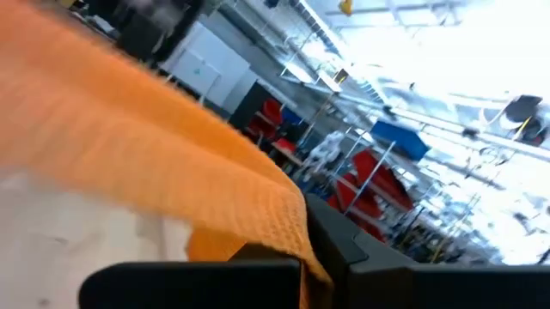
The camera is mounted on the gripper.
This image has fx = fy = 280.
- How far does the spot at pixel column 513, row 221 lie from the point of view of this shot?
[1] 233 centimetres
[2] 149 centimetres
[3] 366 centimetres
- 3
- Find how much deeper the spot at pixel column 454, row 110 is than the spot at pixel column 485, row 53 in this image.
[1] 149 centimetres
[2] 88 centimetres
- 2
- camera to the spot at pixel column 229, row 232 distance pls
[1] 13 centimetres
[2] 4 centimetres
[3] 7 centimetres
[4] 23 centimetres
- 3
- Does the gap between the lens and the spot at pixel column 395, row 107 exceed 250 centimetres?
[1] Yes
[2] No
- 1
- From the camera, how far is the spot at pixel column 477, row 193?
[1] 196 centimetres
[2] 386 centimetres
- 2
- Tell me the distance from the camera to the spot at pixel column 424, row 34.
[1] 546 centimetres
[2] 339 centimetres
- 2
